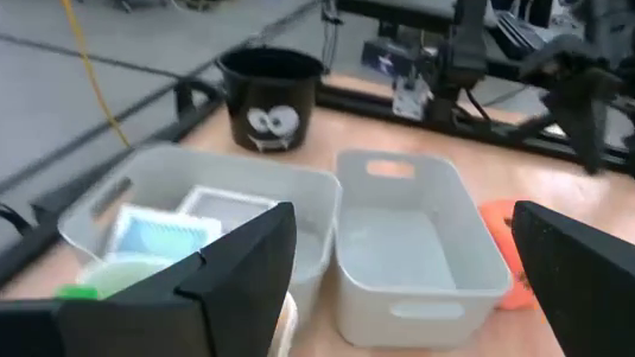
Prompt: Estimate how far from the lens the grey bin is.
Response: Approximately 43.1 centimetres.

Prompt: Would the black cup make it through a 6.6 centimetres-wide passage? Return a boolean.
Response: false

Prompt: How far away from the viewer does the black cup sit?
Response: It's 49.1 centimetres away.

